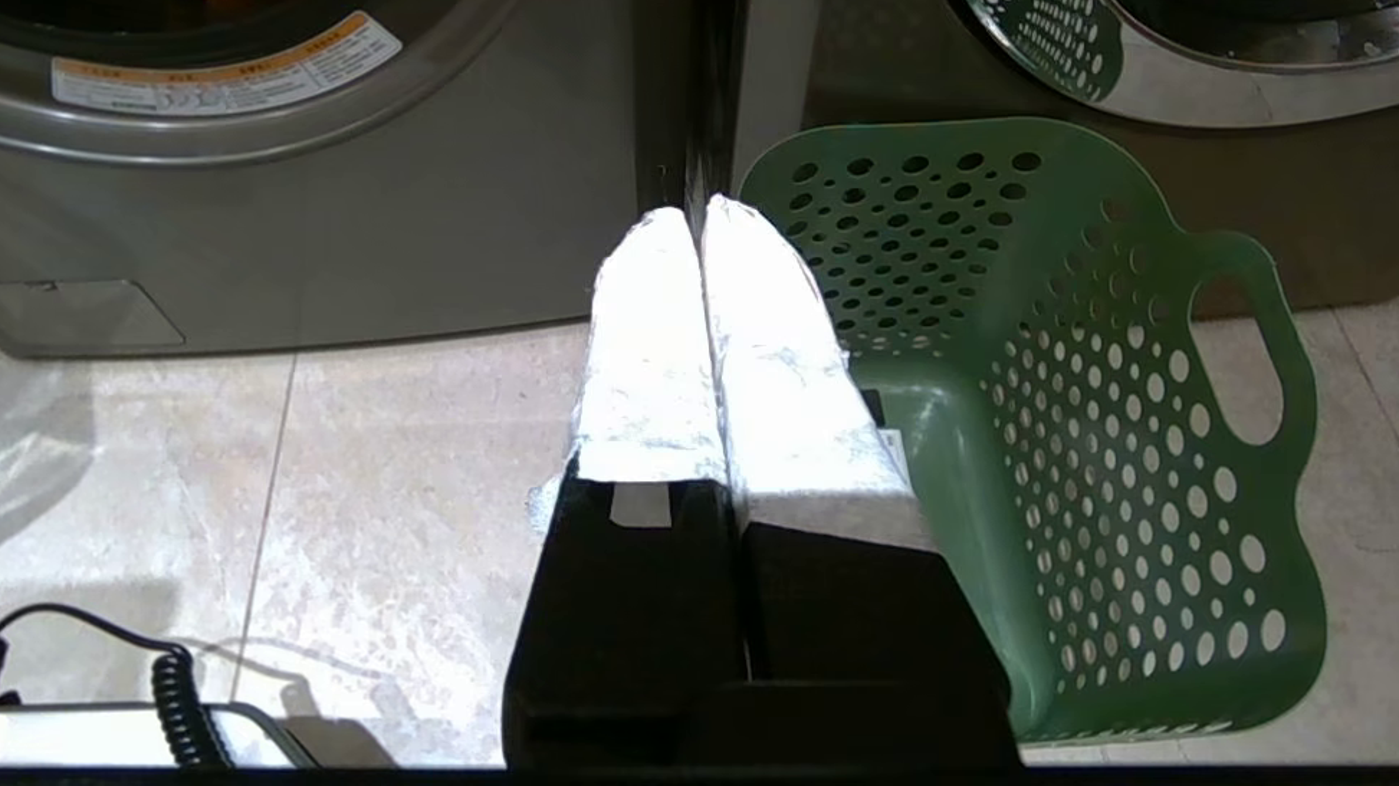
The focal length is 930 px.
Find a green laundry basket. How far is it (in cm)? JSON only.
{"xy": [1010, 270], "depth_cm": 72.9}
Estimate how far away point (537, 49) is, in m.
0.61
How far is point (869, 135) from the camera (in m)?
0.63
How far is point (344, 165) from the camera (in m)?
0.68
